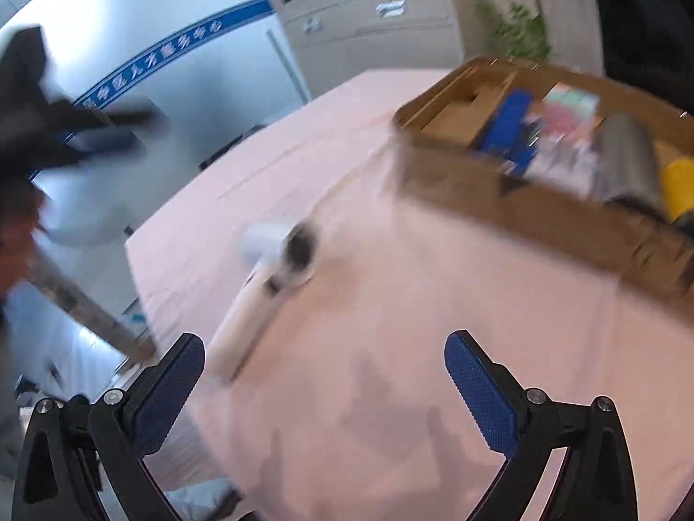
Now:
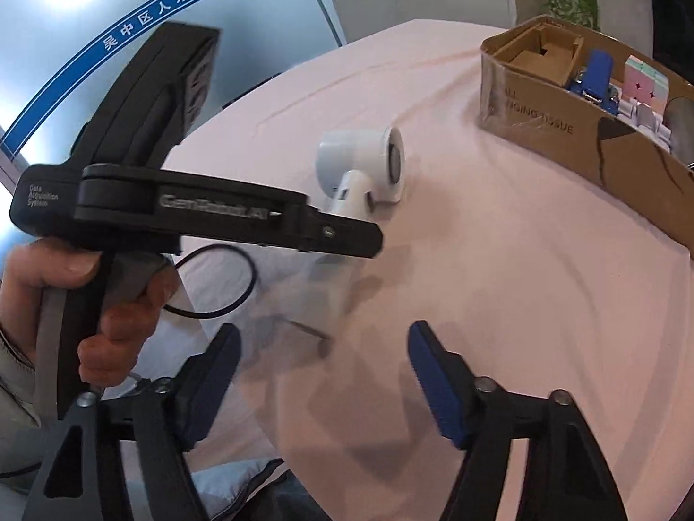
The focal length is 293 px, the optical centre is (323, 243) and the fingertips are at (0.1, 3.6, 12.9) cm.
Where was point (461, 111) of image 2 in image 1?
[387, 176]
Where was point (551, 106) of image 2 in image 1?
[453, 172]
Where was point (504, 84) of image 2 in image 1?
[413, 154]
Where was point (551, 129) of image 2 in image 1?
[458, 190]
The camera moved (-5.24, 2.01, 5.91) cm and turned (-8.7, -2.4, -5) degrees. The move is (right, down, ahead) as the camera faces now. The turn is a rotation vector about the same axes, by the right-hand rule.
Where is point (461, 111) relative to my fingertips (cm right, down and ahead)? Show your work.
Same point in image 1: (387, 176)
Lens distortion: too large to triangulate
Estimated depth ≈ 26.5 cm
Right of the camera ≈ 14.8 cm
Down from the camera ≈ -14.1 cm
From the fingertips = (right, down, depth) - fingertips = (14.8, -14.1, 26.5) - (0.1, 3.6, 12.9) = (14.7, -17.7, 13.6) cm
Between the fingers? no
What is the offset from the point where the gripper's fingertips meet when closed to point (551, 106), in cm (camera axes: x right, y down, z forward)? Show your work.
Same point in image 1: (453, 172)
Lens distortion: too large to triangulate
Estimated depth ≈ 17.5 cm
Right of the camera ≈ 19.9 cm
Down from the camera ≈ -11.9 cm
From the fingertips = (right, down, depth) - fingertips = (19.9, -11.9, 17.5) - (0.1, 3.6, 12.9) = (19.8, -15.5, 4.6) cm
Between the fingers? no
